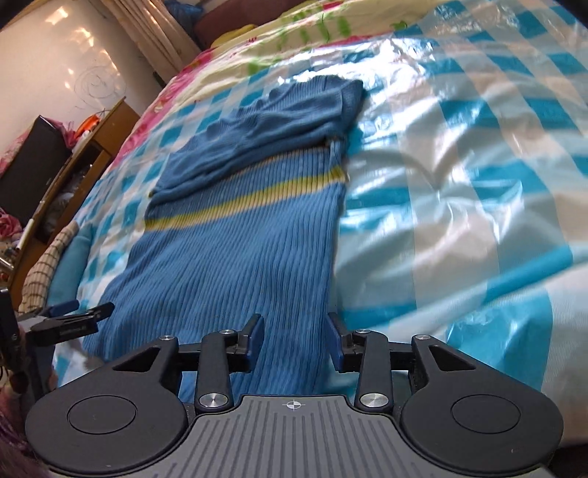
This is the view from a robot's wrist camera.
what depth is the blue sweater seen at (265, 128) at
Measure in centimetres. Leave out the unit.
31.4
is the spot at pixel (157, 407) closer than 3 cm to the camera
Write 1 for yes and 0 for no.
0
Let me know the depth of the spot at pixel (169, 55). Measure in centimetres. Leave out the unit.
171.0
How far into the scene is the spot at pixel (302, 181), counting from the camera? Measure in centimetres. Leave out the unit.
26.4
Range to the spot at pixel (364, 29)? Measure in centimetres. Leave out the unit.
43.0
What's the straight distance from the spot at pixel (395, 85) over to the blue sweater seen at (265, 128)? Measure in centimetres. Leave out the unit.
17.7
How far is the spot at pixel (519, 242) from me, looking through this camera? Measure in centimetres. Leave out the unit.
12.2
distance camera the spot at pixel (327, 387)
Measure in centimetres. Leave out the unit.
15.7
